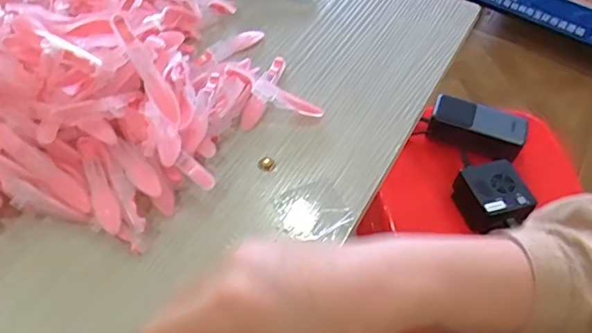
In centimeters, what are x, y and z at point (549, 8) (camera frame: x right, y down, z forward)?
(72.5, -45.1, 149.6)

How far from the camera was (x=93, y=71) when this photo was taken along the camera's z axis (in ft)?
1.054

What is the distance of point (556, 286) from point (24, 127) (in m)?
0.327

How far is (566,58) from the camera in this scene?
60.34 inches

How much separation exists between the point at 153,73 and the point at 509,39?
1.485m

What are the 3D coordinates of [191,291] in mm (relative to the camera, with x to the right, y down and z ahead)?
(-46, 55, 231)

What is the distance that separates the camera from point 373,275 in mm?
239

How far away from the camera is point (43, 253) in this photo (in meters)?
0.318

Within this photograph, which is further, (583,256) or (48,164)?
(48,164)

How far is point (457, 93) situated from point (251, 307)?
55.16 inches

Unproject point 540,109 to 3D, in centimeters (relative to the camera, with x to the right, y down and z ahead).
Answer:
(72.4, -16.9, 154.8)

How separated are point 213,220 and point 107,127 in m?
0.090

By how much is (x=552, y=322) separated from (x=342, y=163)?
16.1 cm

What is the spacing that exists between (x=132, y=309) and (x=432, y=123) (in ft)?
1.708

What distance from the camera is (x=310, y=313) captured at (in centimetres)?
22.2

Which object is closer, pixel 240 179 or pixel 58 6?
pixel 240 179

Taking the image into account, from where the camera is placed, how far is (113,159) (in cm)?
33.8

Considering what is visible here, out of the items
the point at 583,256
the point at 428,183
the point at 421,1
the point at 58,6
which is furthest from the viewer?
the point at 428,183

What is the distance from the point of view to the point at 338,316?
225 mm

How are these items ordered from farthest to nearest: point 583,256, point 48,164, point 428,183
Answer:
point 428,183 → point 48,164 → point 583,256

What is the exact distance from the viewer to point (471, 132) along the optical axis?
69.7 cm

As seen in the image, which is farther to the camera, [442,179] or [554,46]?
[554,46]

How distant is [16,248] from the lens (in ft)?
1.046
